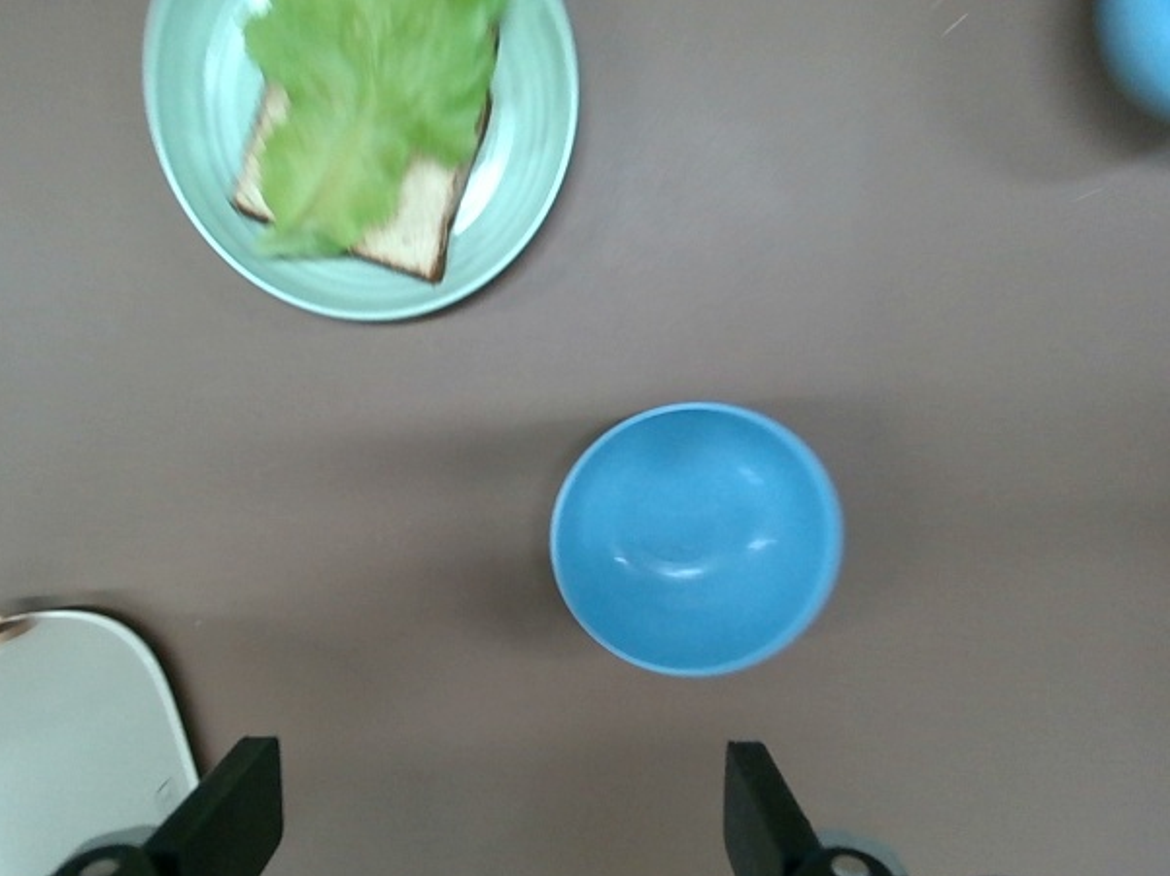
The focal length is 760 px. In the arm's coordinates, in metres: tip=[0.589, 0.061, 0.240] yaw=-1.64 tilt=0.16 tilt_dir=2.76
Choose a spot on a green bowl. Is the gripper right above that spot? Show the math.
Green bowl: at (201, 76)
Going straight down, the gripper lands at: (552, 505)
Gap right in the image ~ -0.165 m
Gap up in the image ~ 0.201 m
Image right, in the arm's axes = (cos(yaw), sin(yaw)) = (cos(-1.64), sin(-1.64)) = (-0.069, -0.998)
Image up, in the arm's axes = (-sin(yaw), cos(yaw)) = (0.998, -0.069)
Move = gap right * image right + gap up * image up = -0.165 * (-0.069, -0.998) + 0.201 * (0.998, -0.069) = (0.212, 0.151) m
New position = tip + move = (0.589, 0.061) + (0.212, 0.151) = (0.801, 0.212) m
Length of the move = sqrt(0.212**2 + 0.151**2) = 0.260 m
Lined up (within 0.02 m)? 0.260 >= 0.02, so no
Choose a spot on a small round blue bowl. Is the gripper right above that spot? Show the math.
Small round blue bowl: at (696, 521)
Going straight down, the gripper lands at: (552, 505)
Gap right in the image ~ 0.073 m
Gap up in the image ~ -0.021 m
Image right, in the arm's axes = (cos(yaw), sin(yaw)) = (cos(-1.64), sin(-1.64)) = (-0.069, -0.998)
Image up, in the arm's axes = (-sin(yaw), cos(yaw)) = (0.998, -0.069)
Move = gap right * image right + gap up * image up = 0.073 * (-0.069, -0.998) + (-0.021) * (0.998, -0.069) = (-0.026, -0.071) m
New position = tip + move = (0.589, 0.061) + (-0.026, -0.071) = (0.563, -0.010) m
Length of the move = sqrt((-0.026)**2 + (-0.071)**2) = 0.076 m
Lined up (within 0.02 m)? 0.076 >= 0.02, so no
